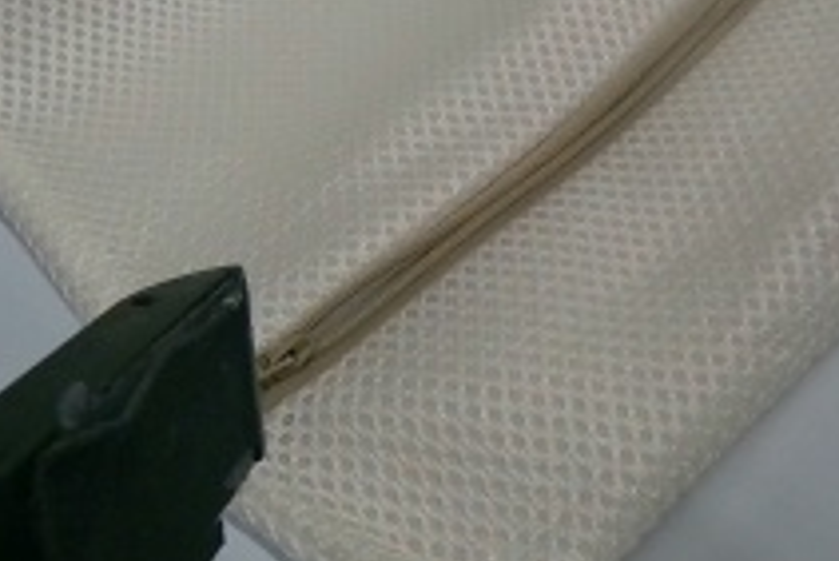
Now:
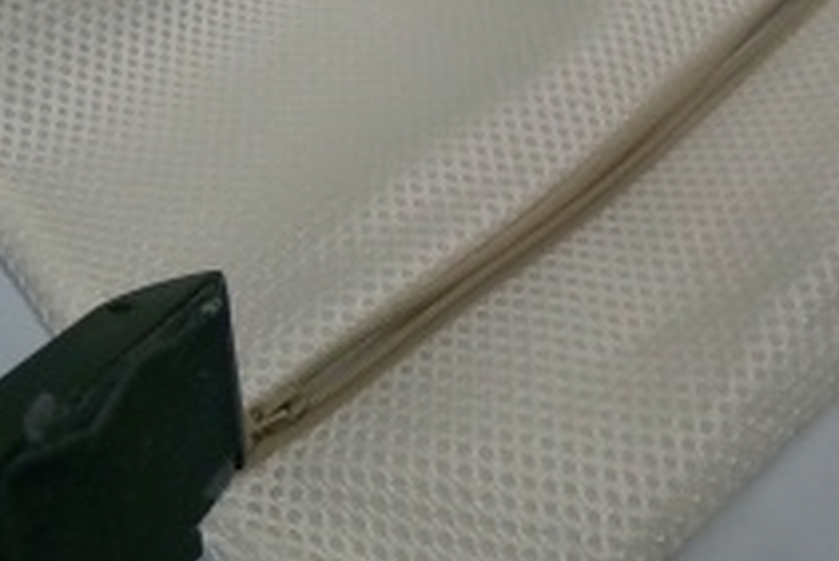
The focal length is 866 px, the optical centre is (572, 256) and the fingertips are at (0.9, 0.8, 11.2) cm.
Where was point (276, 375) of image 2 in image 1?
[281, 323]
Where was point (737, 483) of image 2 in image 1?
[753, 415]
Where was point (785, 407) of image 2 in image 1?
[800, 338]
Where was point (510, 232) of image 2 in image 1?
[514, 172]
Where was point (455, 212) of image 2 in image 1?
[457, 154]
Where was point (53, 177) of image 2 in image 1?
[55, 136]
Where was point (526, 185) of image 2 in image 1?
[530, 123]
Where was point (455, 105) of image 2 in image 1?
[454, 45]
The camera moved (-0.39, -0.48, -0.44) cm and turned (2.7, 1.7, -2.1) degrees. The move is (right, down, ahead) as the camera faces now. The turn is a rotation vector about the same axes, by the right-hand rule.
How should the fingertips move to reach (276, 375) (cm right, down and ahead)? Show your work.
Same point in image 1: (281, 323)
Lens distortion: small
Without the rotation = (281, 323) rotated by (-2.7, -1.7, 2.1) degrees = (248, 354)
Disparity in x = 248 − 276 = -28 px
Pixels from centre = 248 − 572 = -324 px
Depth = (focal length × move right − pixels from centre × move ahead) / disparity = (866 × (-0.39) − (-324) × (-0.44)) / (-28) = (-337.74 − 142.56) / (-28) = -480.3 / (-28) = 17.2 cm
Right of the camera = (x − centre x) × depth / focal length = (276 − 572) × 17.2 / 866 = -5.9 cm
Down from the camera = (y − centre y) × depth / focal length = (375 − 256) × 17.2 / 866 = 2.4 cm
Offset = (right, down, depth) − fingertips = (-5.9, 2.4, 17.2) − (0.9, 0.8, 11.2) = (-6.8, 1.6, 6.0) cm
Is that point where the fingertips would close? no
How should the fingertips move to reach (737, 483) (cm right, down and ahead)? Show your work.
Same point in image 1: (753, 415)
Lens distortion: small
Without the rotation = (753, 415) rotated by (-2.7, -1.7, 2.1) degrees = (721, 463)
Disparity in y = 463 − 483 = -20 px
Pixels from centre = 463 − 256 = 207 px
Depth = (focal length × move down − pixels from centre × move ahead) / disparity = (866 × (-0.48) − 207 × (-0.44)) / (-20) = (-415.68 − (-91.08)) / (-20) = -324.6 / (-20) = 16.2 cm
Right of the camera = (x − centre x) × depth / focal length = (737 − 572) × 16.2 / 866 = 3.1 cm
Down from the camera = (y − centre y) × depth / focal length = (483 − 256) × 16.2 / 866 = 4.2 cm
Offset = (right, down, depth) − fingertips = (3.1, 4.2, 16.2) − (0.9, 0.8, 11.2) = (2.2, 3.4, 5.0) cm
Is that point where the fingertips would close? no
